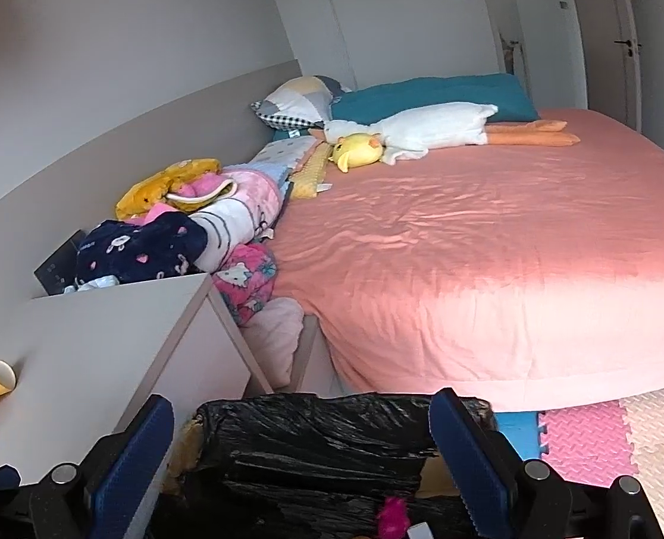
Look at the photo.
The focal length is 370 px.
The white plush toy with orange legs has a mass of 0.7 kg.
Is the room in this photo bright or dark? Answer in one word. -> Bright
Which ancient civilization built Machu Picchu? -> The Inca
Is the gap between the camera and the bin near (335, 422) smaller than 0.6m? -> Yes
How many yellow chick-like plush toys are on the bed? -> Just one
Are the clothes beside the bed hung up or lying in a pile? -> They are lying in a pile.
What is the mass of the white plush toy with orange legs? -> 0.7 kg
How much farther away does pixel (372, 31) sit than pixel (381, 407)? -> 1.94m
